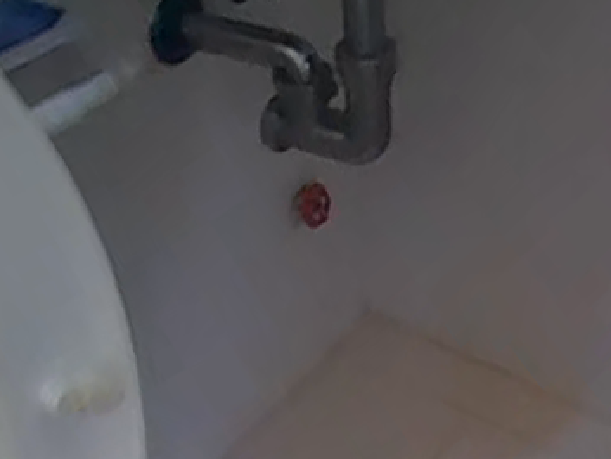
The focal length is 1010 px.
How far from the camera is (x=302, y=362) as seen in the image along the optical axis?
1207 mm

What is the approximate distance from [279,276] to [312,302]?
0.251 feet

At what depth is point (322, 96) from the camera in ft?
2.678

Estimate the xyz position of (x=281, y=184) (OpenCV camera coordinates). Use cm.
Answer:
(-2.4, -4.6, 102.6)

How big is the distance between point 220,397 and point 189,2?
1.578 ft

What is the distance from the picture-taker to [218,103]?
2.818ft

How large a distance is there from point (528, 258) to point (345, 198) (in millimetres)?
301

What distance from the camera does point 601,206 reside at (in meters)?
1.275

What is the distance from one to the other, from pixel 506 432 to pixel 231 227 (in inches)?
17.18

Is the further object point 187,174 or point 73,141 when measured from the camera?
point 187,174

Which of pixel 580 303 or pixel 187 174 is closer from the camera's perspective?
pixel 187 174

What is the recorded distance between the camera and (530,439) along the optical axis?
3.935 feet

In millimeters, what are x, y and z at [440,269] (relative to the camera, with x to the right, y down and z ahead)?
(169, 50, 1261)

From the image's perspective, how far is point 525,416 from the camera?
121.8cm

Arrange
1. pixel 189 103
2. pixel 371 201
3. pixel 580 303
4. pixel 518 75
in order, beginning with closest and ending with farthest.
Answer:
pixel 189 103, pixel 518 75, pixel 371 201, pixel 580 303

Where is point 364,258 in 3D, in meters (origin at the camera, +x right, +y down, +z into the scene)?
(0.069, 0.034, 1.187)

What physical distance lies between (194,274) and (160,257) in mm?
66

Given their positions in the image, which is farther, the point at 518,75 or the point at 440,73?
the point at 518,75

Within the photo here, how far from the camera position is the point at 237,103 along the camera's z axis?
88.1 centimetres

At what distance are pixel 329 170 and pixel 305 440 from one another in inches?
12.79

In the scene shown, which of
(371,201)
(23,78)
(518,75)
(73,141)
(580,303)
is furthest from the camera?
(580,303)

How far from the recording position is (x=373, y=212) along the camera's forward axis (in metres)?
1.156

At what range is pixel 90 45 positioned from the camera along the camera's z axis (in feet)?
2.230
